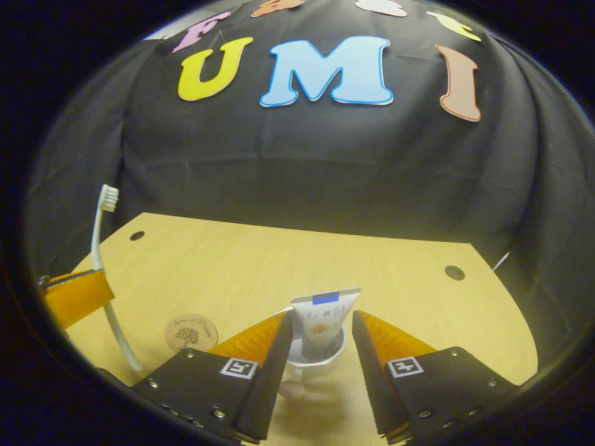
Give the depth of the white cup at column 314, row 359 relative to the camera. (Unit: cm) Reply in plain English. The range from the camera to the white cup at column 314, row 359 is 15 centimetres.
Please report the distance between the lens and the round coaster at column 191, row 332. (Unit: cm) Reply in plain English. The round coaster at column 191, row 332 is at a depth of 22 centimetres.
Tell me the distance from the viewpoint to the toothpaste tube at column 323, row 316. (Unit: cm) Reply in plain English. Relative to the camera, the toothpaste tube at column 323, row 316 sits at a depth of 12 centimetres.
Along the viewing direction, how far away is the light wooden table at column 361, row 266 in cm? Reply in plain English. The light wooden table at column 361, row 266 lies at roughly 37 centimetres from the camera.
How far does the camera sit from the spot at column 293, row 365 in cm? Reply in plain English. From the lens, the spot at column 293, row 365 is about 13 centimetres away.
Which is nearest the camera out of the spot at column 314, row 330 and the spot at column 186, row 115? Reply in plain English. Out of the spot at column 314, row 330 and the spot at column 186, row 115, closest to the camera is the spot at column 314, row 330.
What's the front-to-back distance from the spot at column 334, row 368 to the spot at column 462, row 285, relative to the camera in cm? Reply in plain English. From the viewpoint, the spot at column 462, row 285 is farther than the spot at column 334, row 368 by approximately 10 centimetres.
